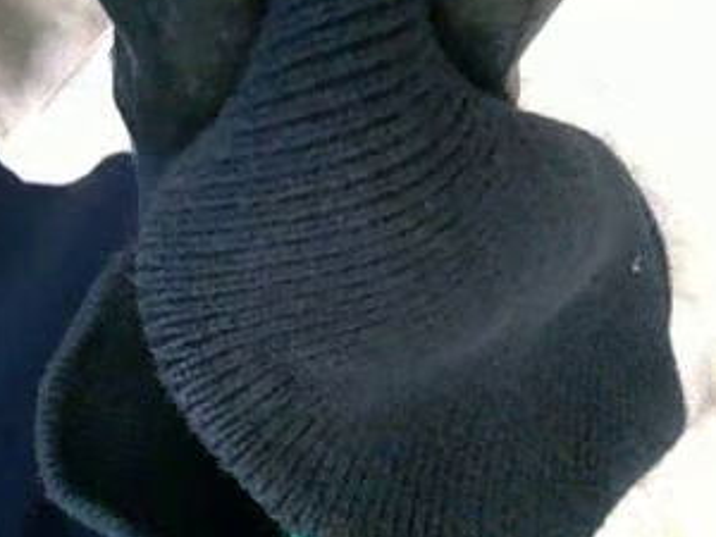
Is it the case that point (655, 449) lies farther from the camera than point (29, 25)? no
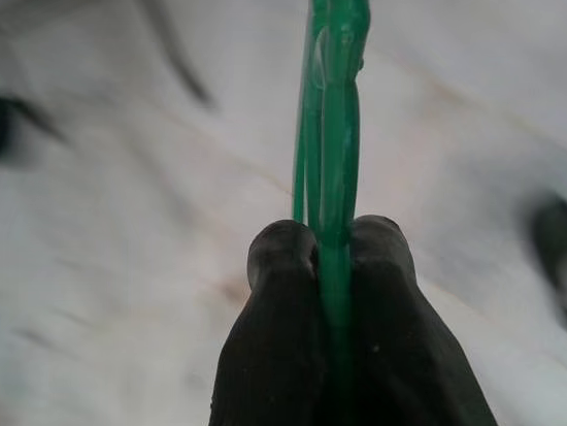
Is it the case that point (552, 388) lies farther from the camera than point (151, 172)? no
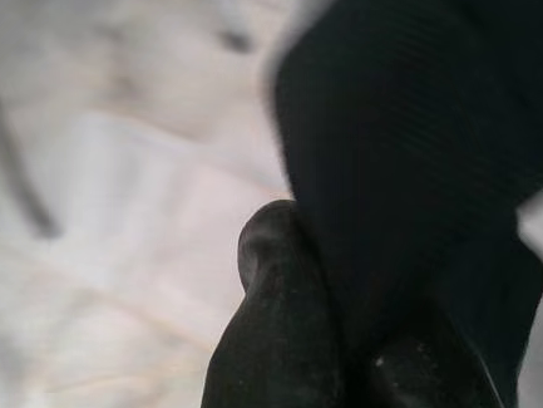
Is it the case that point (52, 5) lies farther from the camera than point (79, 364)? yes
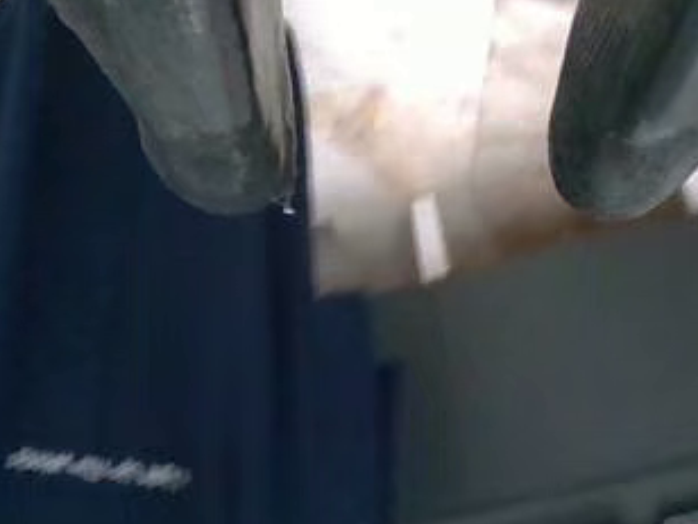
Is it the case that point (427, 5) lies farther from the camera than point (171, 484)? yes
